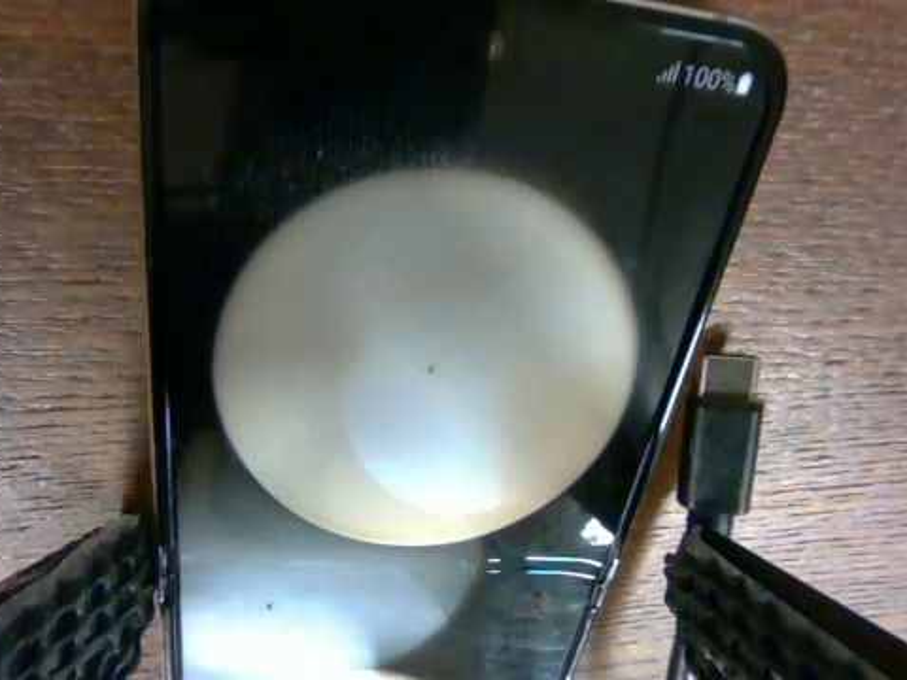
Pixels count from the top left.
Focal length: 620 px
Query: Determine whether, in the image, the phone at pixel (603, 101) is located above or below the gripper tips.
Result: The phone at pixel (603, 101) appears above the gripper tips in the image.
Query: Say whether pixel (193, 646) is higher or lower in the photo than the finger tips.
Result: In the photo, pixel (193, 646) appears lower than the finger tips.
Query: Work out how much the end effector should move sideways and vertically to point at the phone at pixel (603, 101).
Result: Slide 2.1 cm right and 6.6 cm up.
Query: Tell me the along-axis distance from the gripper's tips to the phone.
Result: About 0.5 cm.
